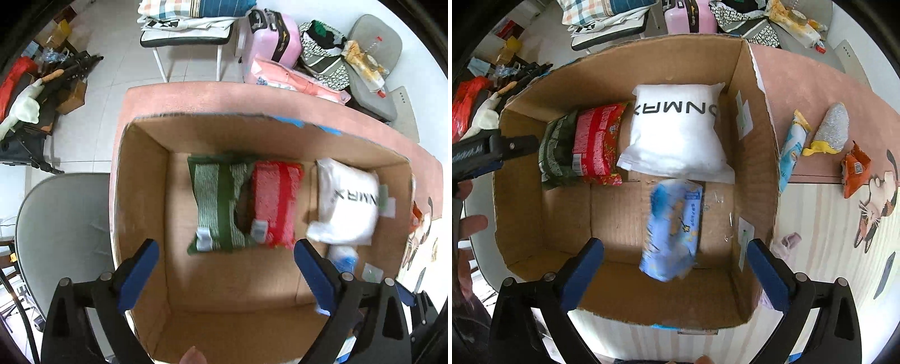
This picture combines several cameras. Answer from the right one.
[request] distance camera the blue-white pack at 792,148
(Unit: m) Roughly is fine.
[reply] 0.18 m.
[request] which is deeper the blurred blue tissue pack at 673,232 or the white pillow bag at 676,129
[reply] The blurred blue tissue pack.
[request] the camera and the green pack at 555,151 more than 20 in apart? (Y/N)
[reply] N.
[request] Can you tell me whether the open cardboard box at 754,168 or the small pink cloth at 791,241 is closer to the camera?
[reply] The open cardboard box.
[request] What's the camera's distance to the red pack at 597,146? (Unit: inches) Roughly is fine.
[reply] 8 in.
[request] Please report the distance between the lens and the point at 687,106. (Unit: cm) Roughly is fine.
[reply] 15 cm.
